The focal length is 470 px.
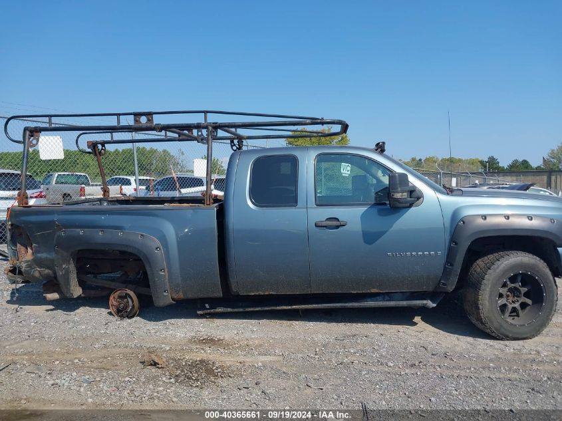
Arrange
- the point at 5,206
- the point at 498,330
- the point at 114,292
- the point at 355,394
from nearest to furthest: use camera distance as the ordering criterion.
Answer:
the point at 355,394 → the point at 498,330 → the point at 114,292 → the point at 5,206

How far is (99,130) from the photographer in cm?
528

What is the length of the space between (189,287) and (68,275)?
1.33 m

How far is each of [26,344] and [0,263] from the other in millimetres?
4577

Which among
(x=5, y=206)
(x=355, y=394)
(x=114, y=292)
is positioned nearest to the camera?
(x=355, y=394)

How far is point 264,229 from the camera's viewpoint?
4516 millimetres

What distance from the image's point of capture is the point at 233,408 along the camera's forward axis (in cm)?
331

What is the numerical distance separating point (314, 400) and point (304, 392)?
14cm

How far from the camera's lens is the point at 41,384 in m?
3.73

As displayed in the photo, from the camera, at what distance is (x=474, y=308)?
4.41 m

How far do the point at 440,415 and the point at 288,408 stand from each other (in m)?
1.04

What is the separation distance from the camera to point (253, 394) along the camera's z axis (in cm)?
350

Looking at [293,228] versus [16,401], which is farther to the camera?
[293,228]

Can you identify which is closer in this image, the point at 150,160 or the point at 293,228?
the point at 293,228

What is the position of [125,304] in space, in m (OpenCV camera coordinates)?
(-1.72, 1.03, 5.14)

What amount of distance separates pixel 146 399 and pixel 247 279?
59.8 inches

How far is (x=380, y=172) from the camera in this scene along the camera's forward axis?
460 cm

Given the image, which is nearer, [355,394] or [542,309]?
[355,394]

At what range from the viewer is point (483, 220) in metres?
4.32

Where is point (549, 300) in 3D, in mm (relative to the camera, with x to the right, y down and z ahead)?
(2519, 842, 4367)

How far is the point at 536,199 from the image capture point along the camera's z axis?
14.8ft

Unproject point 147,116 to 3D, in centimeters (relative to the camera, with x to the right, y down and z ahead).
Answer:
(-147, -104, 513)

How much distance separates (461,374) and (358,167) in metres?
2.07
